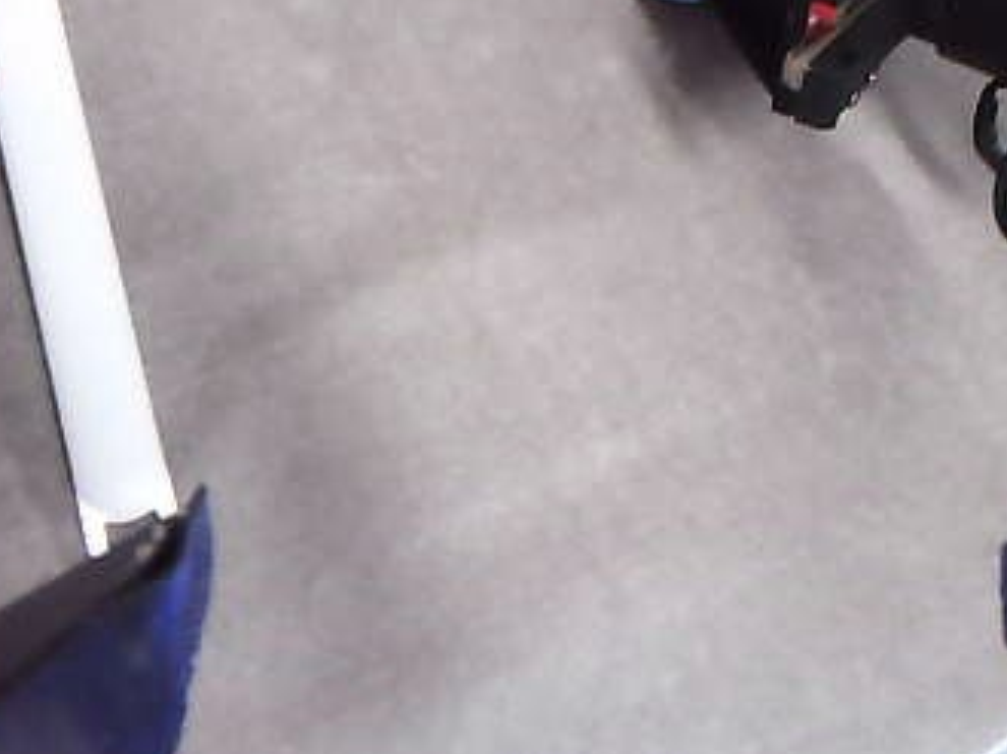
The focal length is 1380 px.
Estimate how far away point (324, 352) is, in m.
0.335
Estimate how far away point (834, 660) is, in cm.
35.7
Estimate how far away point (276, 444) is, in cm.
32.0
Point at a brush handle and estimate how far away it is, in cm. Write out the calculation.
Pixel: (93, 355)
Endpoints: (15, 222), (104, 202)
Size in pixels = sqrt((104 - 15)^2 + (222 - 202)^2) = 91 px
Physical size: about 1.9 cm
Depth = focal length * physical size / size in pixels = 1380 * 1.9 / 91 = 28.8 cm
